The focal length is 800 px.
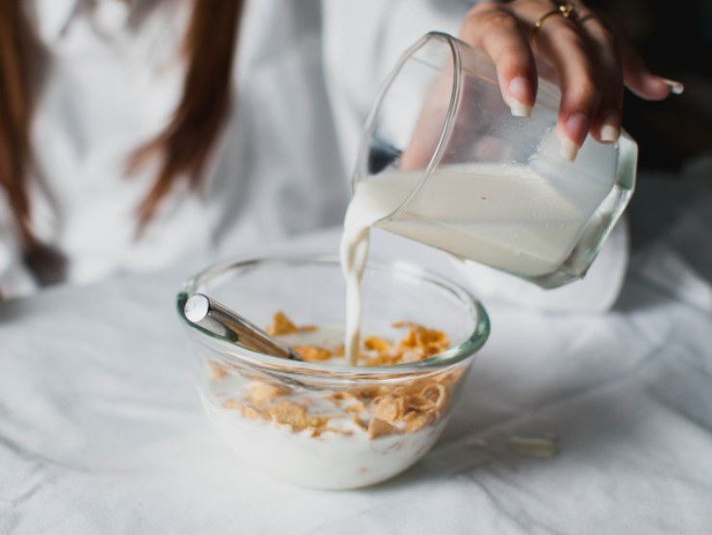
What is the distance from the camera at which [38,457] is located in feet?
1.57

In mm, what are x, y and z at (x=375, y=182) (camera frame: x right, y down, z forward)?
(13, -56, 531)

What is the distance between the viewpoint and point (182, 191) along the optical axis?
971 mm

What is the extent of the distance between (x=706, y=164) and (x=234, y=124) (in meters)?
0.64

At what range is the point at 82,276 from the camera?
3.18 feet

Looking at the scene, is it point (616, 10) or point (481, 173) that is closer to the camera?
point (481, 173)

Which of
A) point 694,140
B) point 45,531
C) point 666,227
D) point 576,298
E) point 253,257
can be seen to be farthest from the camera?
point 694,140

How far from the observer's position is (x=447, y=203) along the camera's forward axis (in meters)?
0.45

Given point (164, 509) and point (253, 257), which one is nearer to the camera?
point (164, 509)

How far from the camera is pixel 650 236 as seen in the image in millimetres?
870

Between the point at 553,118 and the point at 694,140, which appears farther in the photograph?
the point at 694,140

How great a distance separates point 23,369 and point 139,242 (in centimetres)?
41

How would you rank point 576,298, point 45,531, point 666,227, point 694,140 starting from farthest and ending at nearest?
point 694,140 > point 666,227 > point 576,298 > point 45,531

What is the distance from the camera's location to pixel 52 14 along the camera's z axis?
0.88m

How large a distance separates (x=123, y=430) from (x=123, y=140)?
527 mm

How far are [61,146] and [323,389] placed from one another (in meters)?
0.65

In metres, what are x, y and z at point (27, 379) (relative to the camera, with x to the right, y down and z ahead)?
(-0.23, 0.08, 0.56)

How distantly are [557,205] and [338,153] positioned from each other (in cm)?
65

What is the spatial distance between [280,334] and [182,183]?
1.52 feet

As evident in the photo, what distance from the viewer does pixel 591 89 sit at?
48cm

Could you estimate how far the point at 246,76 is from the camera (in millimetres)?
1002

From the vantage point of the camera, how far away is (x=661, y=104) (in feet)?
7.24

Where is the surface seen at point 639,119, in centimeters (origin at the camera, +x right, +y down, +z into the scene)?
(76, -40, 216)
